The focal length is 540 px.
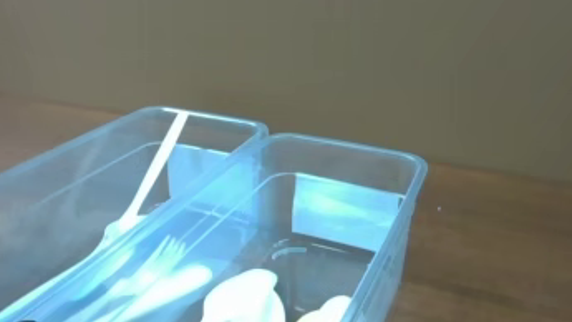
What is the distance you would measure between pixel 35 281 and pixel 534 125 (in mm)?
500

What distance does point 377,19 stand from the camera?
0.582 meters

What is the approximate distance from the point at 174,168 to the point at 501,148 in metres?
0.354

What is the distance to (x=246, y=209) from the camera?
439 mm

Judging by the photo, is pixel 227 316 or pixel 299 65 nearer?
pixel 227 316

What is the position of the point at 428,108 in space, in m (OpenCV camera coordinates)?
(0.162, -0.059, 0.603)

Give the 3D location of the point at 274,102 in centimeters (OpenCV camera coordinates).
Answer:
(-1.4, -7.4, 67.8)

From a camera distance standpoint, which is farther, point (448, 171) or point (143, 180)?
point (448, 171)

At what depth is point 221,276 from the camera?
42.8cm

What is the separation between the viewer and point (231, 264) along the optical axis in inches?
17.41

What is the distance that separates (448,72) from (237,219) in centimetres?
29.6

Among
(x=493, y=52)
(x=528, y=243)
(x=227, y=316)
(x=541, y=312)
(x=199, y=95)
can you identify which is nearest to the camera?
(x=227, y=316)

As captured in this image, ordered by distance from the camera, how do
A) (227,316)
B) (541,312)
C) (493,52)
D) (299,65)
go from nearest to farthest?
(227,316), (541,312), (493,52), (299,65)

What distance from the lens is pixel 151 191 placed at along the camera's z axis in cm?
52.4

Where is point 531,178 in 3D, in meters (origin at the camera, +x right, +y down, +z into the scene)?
(0.273, 0.019, 0.583)

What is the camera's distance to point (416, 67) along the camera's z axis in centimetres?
58.8

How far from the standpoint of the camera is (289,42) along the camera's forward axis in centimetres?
63.5

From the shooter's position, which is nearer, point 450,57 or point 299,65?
point 450,57

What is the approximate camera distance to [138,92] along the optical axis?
75.5cm

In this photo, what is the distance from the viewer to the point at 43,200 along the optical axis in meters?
0.432

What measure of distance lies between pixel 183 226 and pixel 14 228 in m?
0.140

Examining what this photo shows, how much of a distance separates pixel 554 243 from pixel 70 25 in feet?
2.158

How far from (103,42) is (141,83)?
75 mm
